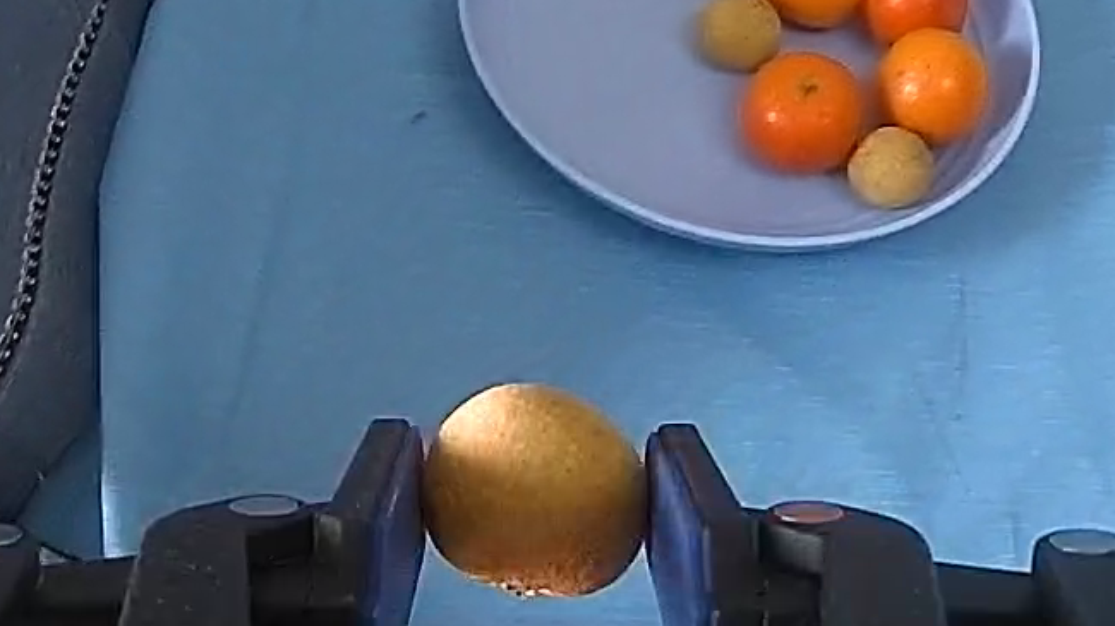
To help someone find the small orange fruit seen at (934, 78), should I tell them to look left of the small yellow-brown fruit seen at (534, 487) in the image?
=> No
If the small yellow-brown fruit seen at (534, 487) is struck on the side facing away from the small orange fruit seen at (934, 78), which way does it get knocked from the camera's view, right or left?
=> Right
